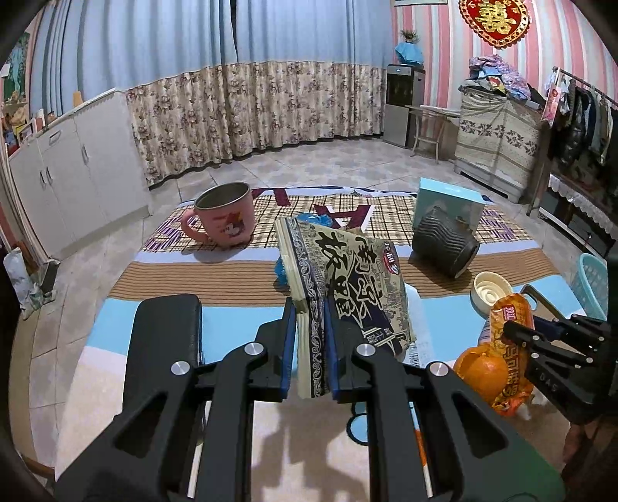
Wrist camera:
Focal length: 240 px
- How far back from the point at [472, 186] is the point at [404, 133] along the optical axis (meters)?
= 0.73
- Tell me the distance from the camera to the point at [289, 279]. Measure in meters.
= 0.11
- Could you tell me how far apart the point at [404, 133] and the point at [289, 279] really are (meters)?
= 2.93
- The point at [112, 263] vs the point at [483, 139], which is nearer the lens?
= point at [112, 263]
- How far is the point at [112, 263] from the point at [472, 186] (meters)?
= 2.74
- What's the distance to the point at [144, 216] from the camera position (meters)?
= 1.42
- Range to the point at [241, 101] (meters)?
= 1.84
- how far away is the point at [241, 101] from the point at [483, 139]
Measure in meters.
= 2.21
